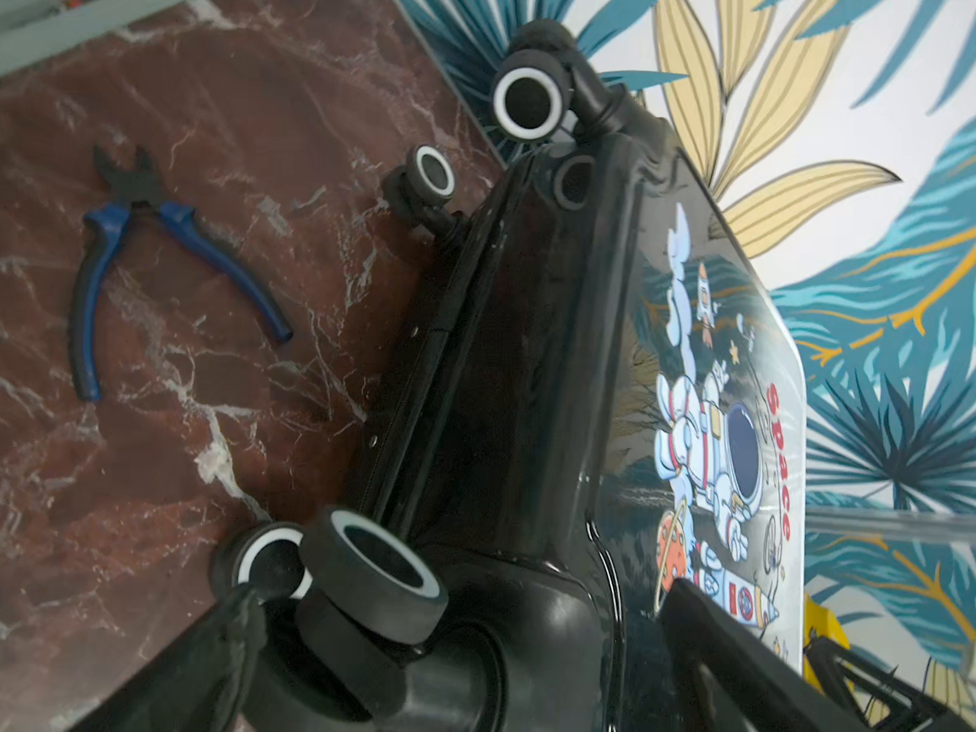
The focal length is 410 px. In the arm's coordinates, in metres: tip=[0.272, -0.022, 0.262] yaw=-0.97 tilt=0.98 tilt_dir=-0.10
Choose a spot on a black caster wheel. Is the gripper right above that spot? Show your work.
Black caster wheel: pixel (257, 557)
Going straight down, the gripper lands at: (197, 509)
Gap right in the picture ≈ 0.024 m
Gap up in the picture ≈ -0.025 m
Picture right, in the arm's axes = (cos(yaw), sin(yaw)) = (cos(-0.97), sin(-0.97)) = (0.565, -0.825)
Picture up, in the arm's axes = (-sin(yaw), cos(yaw)) = (0.825, 0.565)
Move = gap right × picture right + gap up × picture up = 0.024 × (0.565, -0.825) + (-0.025) × (0.825, 0.565) = (-0.007, -0.034) m
Goal = tip + move = (0.272, -0.022) + (-0.007, -0.034) = (0.265, -0.056) m
Distance to move = √((-0.007)² + (-0.034)²) = 0.035 m
Lined up (within 0.02 m)? 0.035 ≥ 0.02, so no
